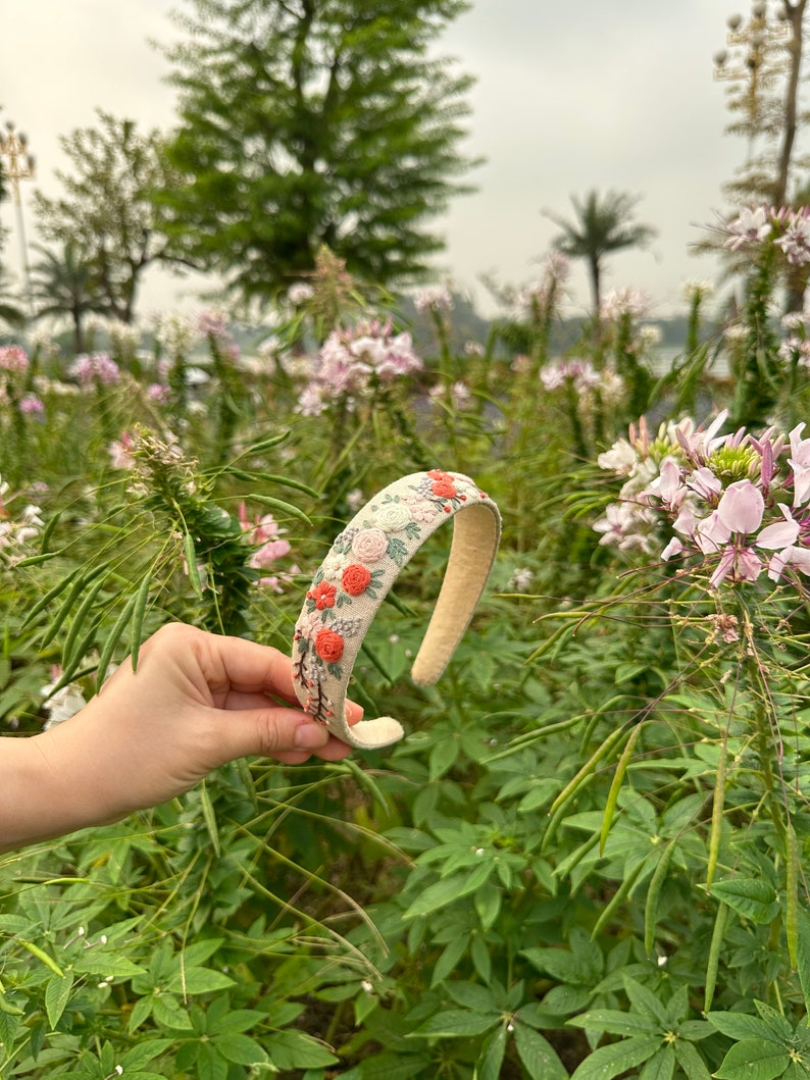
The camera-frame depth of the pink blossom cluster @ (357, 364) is 841 millimeters.
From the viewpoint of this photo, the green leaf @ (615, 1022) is 497 millimeters away.
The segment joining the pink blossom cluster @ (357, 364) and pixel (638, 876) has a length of 520 millimeters.
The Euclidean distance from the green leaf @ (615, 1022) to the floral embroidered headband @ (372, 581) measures 284 millimeters.
